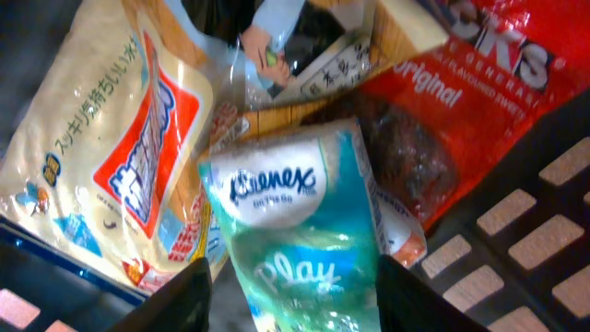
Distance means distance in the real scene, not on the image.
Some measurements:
Quick check: how far is the spot at pixel <241, 299> from the spot at pixel <489, 313>?
Answer: Roughly 5.6 inches.
Determine whether the spot at pixel <489, 313> is positioned farther from the camera than the spot at pixel <241, 299>. Reply YES or NO.
Answer: NO
depth of the spot at pixel <516, 245>
Answer: It's roughly 5.2 inches from the lens.
Find the depth of the spot at pixel <178, 39>.
Answer: About 3.5 inches.
From this vantage point, how far off is the spot at pixel <138, 104>?
Answer: Roughly 5.2 inches.
For the log: distance between the spot at pixel <138, 104> and the spot at pixel <178, 39>?
Answer: I get 2.2 inches.
Depth estimate for the spot at pixel <71, 157>, please.
Answer: About 5.6 inches.
